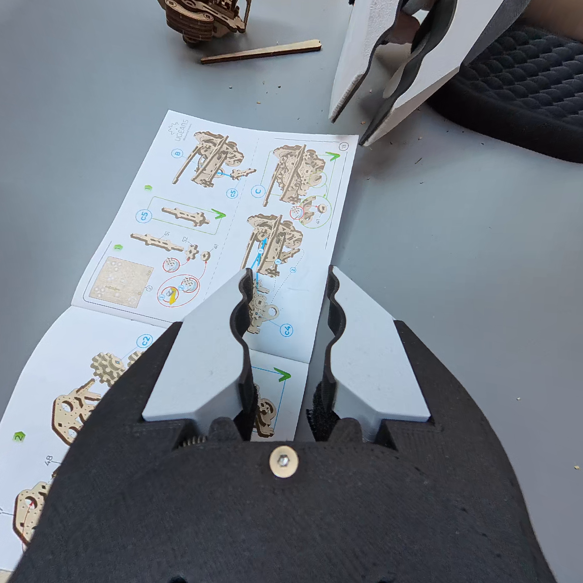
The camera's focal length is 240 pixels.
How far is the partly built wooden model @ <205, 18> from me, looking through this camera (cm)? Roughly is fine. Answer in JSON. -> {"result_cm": 17}
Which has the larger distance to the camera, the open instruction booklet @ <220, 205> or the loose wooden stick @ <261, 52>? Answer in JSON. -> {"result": "loose wooden stick"}
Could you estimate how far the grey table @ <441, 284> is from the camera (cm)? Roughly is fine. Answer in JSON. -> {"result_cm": 17}
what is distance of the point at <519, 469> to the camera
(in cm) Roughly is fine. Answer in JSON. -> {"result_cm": 14}
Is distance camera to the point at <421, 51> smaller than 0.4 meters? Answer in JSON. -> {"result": true}
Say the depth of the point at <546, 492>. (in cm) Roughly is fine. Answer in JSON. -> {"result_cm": 14}
